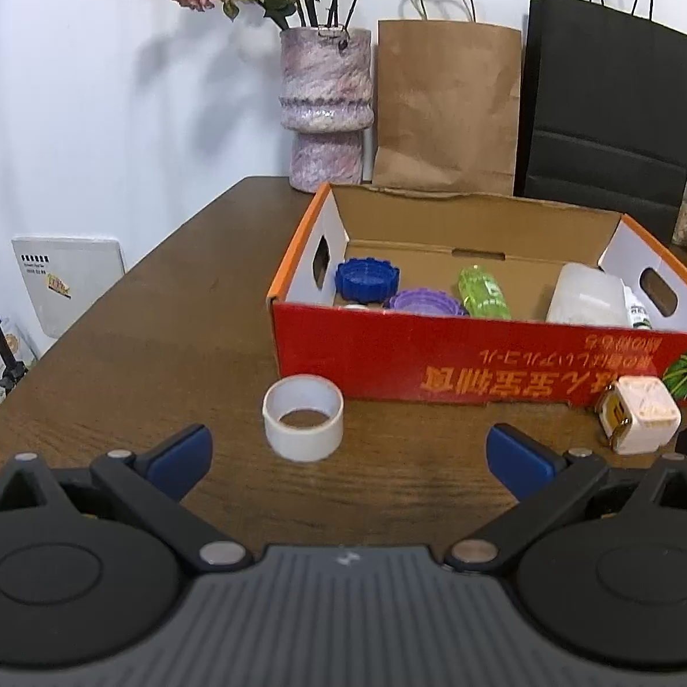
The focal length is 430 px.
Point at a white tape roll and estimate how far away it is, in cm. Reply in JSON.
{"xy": [303, 391], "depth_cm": 25.5}
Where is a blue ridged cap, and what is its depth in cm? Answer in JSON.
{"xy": [365, 282], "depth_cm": 35.4}
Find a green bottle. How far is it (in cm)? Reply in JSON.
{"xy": [484, 299], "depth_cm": 32.0}
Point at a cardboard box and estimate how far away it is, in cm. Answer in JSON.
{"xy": [377, 354], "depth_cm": 24.7}
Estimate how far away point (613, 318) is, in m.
0.282
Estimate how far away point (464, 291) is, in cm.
34.9
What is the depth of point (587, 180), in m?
0.513
